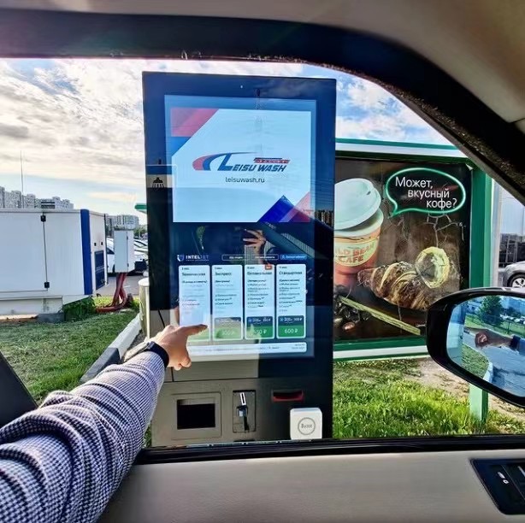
Along the camera's viewing axis, the coffee advertisement banner is 3.9 metres out.
As far as I can tell, the green metal frame at column 480, row 263 is 3.8 metres from the camera.
Seen from the camera, the surface at column 61, row 326 lies at a depth of 4.1 metres.
The surface at column 433, row 408 is at a depth of 4.3 metres.
When the surface at column 293, row 224 and the surface at column 476, row 252 are compared by camera distance, the farther is the surface at column 476, row 252.
